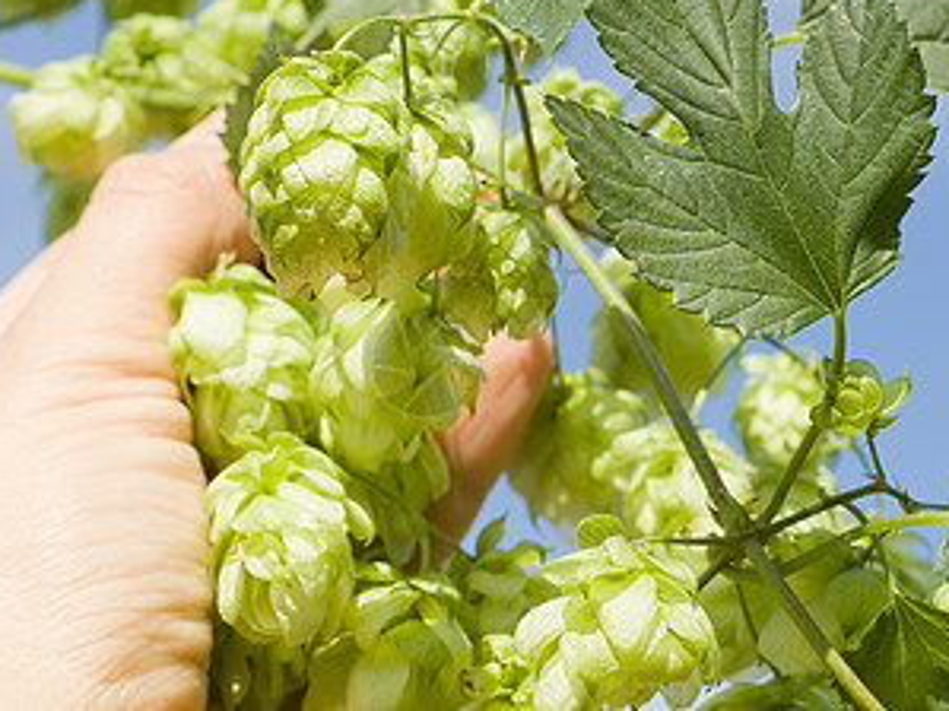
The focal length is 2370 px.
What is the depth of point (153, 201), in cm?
53.5
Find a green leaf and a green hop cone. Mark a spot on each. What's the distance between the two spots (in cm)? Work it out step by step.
Green leaf: pixel (744, 153), depth ~ 37.9 cm
Green hop cone: pixel (322, 169), depth ~ 36.1 cm
Difference across the image ~ 6.6 cm
Depth difference = 37.9 - 36.1 = 1.8 cm
Straight-line distance = sqrt(difference across the image**2 + depth difference**2) = sqrt(6.6**2 + 1.8**2) = 6.8 cm
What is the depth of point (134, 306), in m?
0.508
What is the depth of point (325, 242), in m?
0.363
